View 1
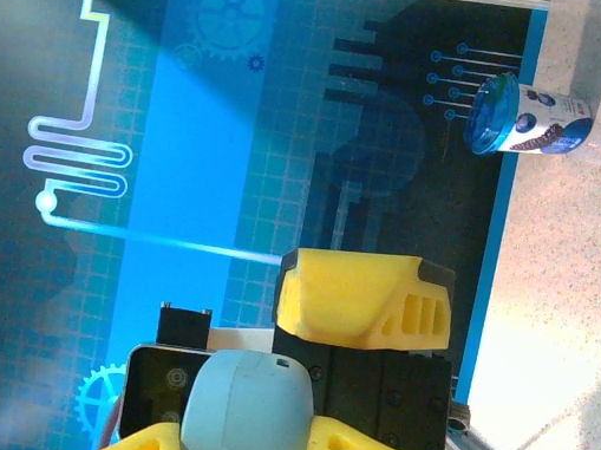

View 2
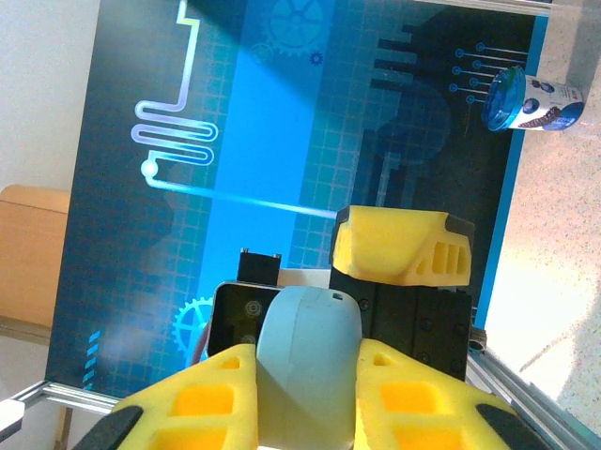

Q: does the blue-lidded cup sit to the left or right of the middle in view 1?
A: Right
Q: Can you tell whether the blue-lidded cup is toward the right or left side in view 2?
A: Right
